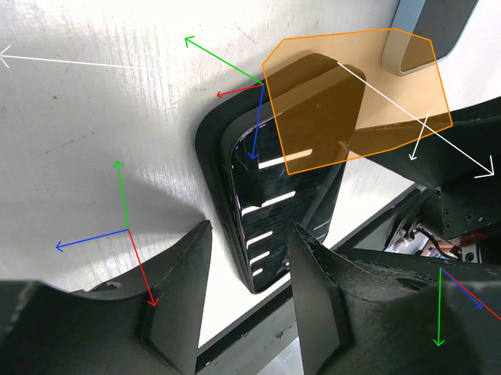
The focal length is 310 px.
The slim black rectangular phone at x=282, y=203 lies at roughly 0.151 m from the camera.
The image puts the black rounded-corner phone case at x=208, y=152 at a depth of 0.112 m.
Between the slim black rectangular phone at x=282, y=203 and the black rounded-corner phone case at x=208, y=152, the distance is 0.054 m.
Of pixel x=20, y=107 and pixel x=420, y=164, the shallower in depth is pixel x=20, y=107.
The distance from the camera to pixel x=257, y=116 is 0.108 m.
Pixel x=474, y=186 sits 0.183 m from the camera.
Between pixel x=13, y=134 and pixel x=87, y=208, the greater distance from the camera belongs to pixel x=87, y=208.
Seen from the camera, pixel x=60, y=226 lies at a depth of 0.098 m.
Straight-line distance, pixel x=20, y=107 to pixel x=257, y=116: 0.068 m.
